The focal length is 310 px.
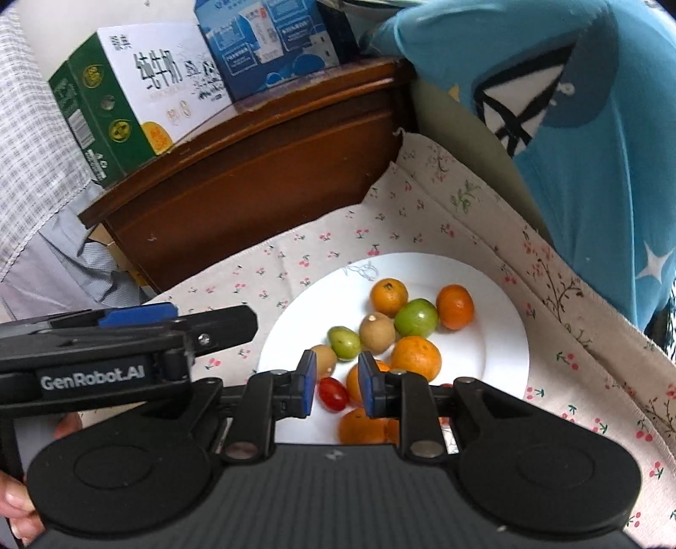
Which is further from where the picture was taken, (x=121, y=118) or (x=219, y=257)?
(x=219, y=257)

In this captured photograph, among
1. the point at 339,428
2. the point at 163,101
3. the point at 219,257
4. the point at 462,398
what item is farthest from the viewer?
the point at 219,257

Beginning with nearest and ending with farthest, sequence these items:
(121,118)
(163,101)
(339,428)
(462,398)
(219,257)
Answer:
1. (462,398)
2. (339,428)
3. (121,118)
4. (163,101)
5. (219,257)

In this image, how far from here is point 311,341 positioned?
0.26m

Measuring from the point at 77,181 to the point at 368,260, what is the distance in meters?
0.70

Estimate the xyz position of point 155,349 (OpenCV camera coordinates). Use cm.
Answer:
(-5.2, 1.9, 8.0)

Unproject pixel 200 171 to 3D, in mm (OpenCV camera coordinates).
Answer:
(-165, -140, 351)

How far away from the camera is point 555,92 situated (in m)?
0.10

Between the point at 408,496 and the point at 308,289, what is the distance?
10.11 inches

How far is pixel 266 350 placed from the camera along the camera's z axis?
0.26m

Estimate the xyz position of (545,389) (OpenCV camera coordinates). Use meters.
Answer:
(0.141, 0.070, 0.166)

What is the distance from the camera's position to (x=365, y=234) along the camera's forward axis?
352 mm

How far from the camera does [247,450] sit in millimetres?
56

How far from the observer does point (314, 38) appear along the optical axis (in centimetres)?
40.1

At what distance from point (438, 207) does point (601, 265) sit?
179 millimetres

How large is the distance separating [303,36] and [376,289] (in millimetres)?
449

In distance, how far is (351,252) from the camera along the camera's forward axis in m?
0.34

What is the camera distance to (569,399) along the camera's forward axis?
153 millimetres

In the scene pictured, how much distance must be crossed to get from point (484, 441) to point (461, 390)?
0.03 m

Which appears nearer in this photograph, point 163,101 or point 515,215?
point 515,215

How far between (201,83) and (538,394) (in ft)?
2.03

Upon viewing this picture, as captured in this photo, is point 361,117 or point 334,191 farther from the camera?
point 334,191

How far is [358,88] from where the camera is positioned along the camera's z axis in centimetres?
29.5
